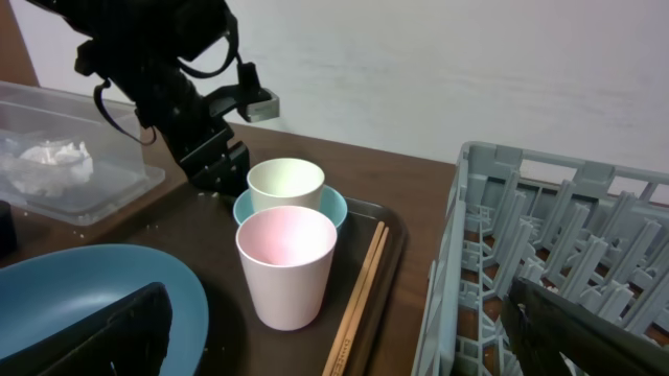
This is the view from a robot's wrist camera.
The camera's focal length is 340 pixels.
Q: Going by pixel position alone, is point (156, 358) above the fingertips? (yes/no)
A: no
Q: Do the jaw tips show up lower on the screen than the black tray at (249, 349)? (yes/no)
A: no
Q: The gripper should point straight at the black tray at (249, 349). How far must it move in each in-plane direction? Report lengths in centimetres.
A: left by 6.5 centimeters, down by 15.5 centimeters
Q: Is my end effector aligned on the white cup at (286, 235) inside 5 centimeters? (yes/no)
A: no
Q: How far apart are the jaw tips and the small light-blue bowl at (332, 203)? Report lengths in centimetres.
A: about 28.4 centimeters
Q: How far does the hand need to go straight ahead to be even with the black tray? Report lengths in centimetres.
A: about 11.6 centimeters
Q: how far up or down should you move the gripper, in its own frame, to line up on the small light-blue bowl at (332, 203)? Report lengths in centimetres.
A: down by 10.3 centimeters
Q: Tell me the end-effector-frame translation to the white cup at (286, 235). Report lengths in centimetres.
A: left by 3.9 centimeters, down by 8.9 centimeters, forward by 17.7 centimeters
